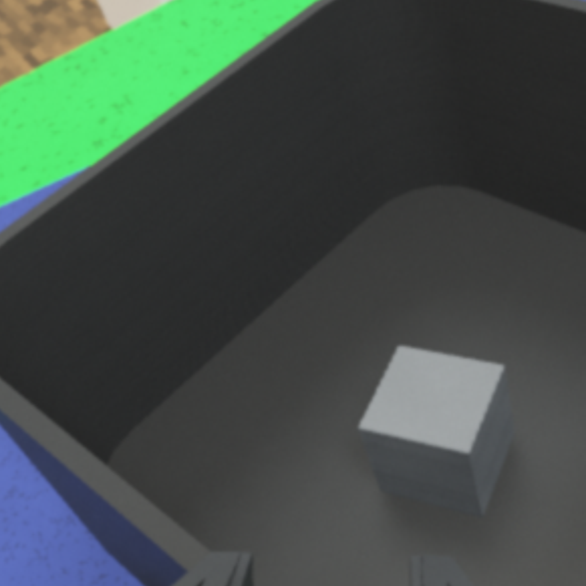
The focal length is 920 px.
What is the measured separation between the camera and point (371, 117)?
307 millimetres

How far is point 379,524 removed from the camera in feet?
0.784

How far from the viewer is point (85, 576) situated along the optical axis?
0.256 m

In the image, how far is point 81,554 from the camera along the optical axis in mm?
262

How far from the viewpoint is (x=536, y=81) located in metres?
0.268

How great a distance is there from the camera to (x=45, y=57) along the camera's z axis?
2363mm

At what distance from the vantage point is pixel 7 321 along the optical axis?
23.8 cm
